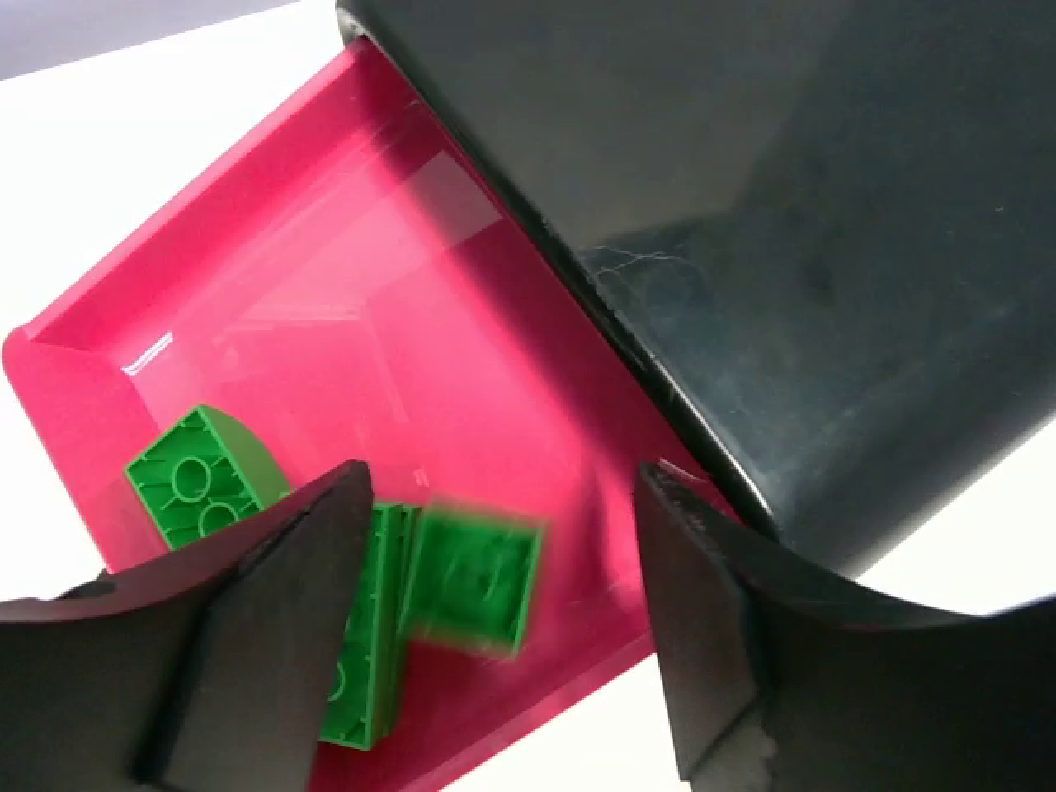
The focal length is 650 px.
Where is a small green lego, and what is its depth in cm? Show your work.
Location: (207, 474)
Edge pixels: (147, 509), (258, 440)
Size in the image = sqrt((258 - 147)**2 + (509 - 440)**2) = 131 px
True size ~ 3.5 cm
Depth = focal length * true size / size in the image = 650 * 3.5 / 131 = 17.4 cm
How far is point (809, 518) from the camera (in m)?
0.127
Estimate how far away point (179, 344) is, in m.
0.207
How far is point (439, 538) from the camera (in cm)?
17.6
